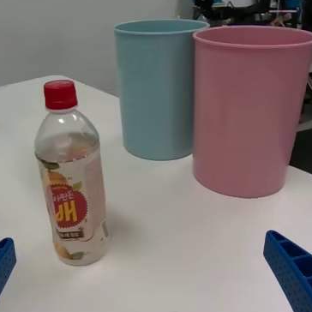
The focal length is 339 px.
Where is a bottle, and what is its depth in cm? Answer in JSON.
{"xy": [70, 179], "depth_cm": 34.0}
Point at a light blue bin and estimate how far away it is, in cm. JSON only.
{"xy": [155, 86], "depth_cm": 54.0}
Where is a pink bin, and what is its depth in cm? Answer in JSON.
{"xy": [253, 108], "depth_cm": 43.1}
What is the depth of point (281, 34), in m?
0.506
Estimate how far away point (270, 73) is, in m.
0.405
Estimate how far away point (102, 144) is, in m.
0.670
